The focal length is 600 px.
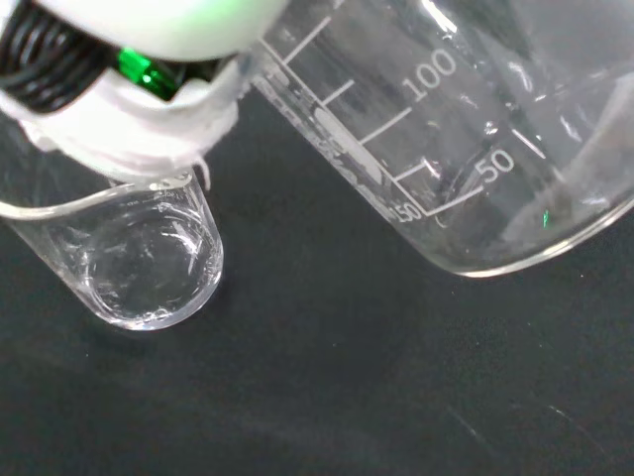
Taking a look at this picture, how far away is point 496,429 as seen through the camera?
232 mm

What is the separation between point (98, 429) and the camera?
239mm

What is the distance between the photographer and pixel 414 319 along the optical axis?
25.7 cm

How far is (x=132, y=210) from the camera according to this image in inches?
7.73

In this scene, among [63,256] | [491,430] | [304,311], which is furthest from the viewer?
[304,311]

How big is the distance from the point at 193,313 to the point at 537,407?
145 mm

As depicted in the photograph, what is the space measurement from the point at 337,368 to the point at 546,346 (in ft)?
0.281

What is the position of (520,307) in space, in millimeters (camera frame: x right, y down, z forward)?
(85, 29, 258)

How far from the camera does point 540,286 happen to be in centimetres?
26.3

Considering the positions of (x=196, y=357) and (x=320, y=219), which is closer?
(x=196, y=357)

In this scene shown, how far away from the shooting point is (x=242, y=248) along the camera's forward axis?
0.913 ft

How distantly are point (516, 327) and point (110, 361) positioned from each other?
169 millimetres

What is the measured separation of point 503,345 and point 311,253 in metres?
0.091

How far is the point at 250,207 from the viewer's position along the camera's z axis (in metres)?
0.290

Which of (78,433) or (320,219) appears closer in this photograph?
(78,433)

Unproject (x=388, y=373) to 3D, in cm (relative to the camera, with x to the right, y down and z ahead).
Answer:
(2.8, 5.4, 24.5)

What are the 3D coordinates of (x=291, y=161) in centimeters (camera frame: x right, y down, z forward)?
(-1.4, -3.9, 30.3)

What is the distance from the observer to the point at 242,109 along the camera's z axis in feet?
1.055

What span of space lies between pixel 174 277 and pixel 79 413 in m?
0.068

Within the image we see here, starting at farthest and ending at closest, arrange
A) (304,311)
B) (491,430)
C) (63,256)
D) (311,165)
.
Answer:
(311,165) → (304,311) → (491,430) → (63,256)

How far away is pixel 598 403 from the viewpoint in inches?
9.28

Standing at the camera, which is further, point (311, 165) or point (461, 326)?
point (311, 165)

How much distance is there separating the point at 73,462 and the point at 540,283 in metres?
0.203
